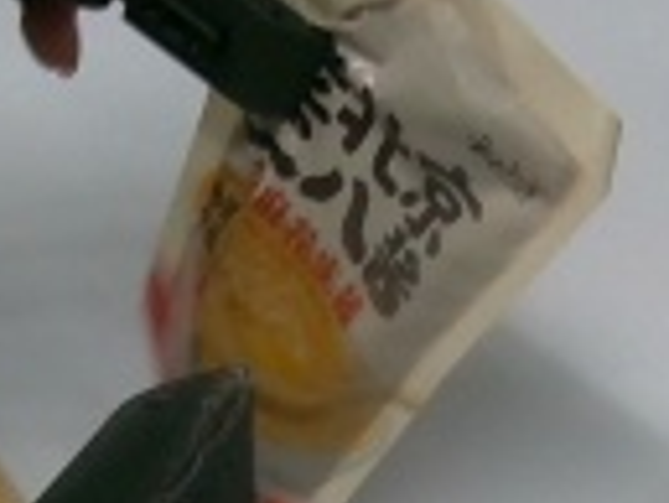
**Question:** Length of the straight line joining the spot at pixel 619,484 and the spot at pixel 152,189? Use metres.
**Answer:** 0.226 metres

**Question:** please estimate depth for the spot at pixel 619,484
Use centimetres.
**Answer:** 30.1 centimetres

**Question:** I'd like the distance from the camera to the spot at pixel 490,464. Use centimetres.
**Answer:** 31.5 centimetres

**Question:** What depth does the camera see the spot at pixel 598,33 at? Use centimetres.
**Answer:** 50.2 centimetres

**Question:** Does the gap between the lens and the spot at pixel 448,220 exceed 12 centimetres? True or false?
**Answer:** True

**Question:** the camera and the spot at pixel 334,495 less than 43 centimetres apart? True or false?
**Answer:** True

